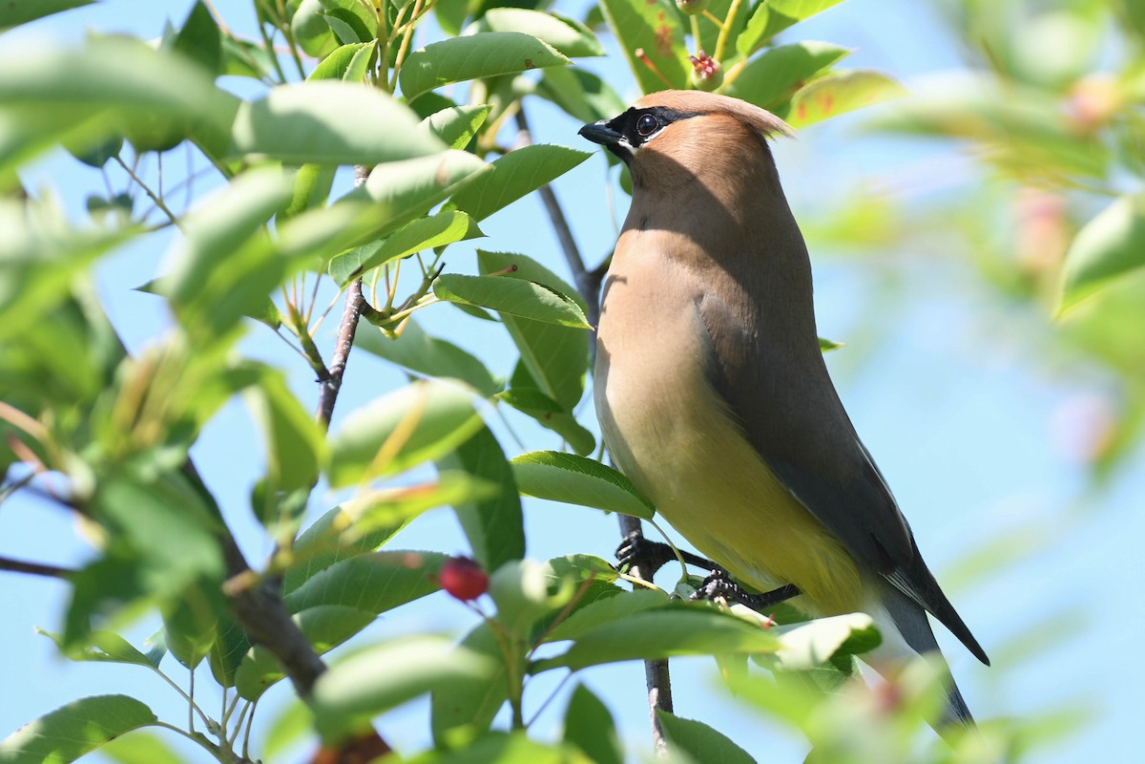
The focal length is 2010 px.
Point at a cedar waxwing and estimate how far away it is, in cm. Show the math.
Location: (745, 379)
Edge pixels: (631, 109), (951, 718)
Apparent span = √((951 − 631)² + (718 − 109)²) = 688 px
Real span ≈ 14.5 cm
Depth = focal length × real span ÷ apparent span = 2010 × 14.5 ÷ 688 = 42.4 cm
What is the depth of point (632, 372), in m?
0.406
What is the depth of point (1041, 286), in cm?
28.3
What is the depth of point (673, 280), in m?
0.420
